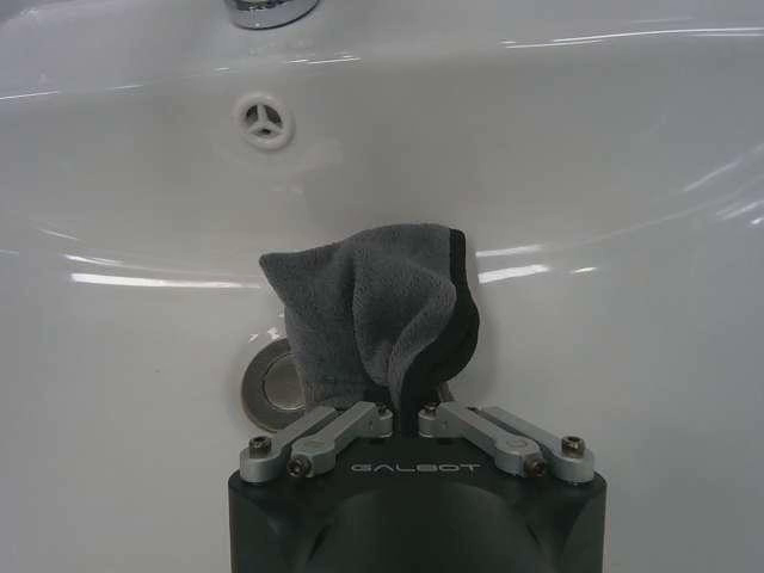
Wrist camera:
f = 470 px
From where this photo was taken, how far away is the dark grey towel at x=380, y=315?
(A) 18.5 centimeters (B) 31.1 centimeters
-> A
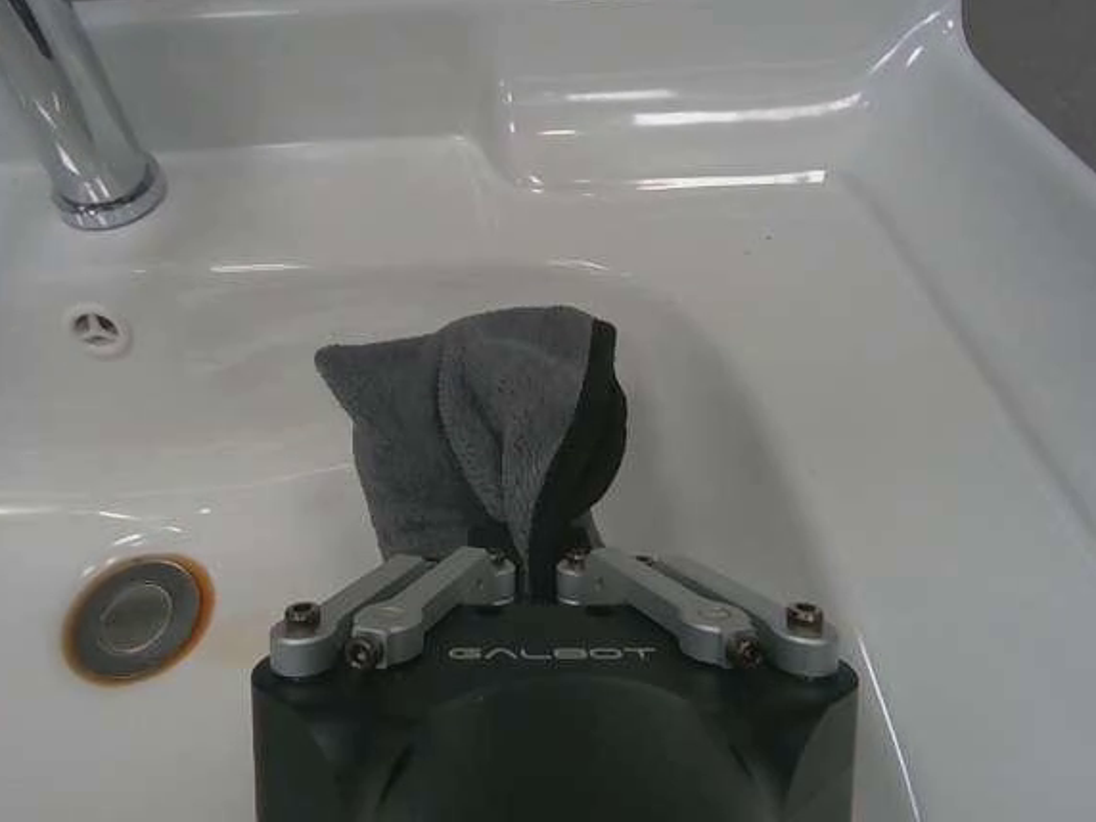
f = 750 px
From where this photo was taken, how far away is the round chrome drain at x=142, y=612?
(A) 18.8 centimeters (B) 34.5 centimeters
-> B
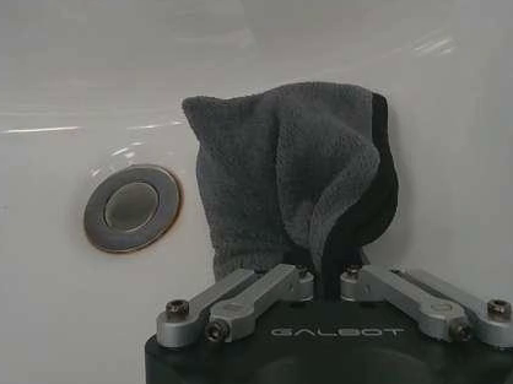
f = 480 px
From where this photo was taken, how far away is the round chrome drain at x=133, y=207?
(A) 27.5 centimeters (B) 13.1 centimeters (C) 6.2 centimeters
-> A
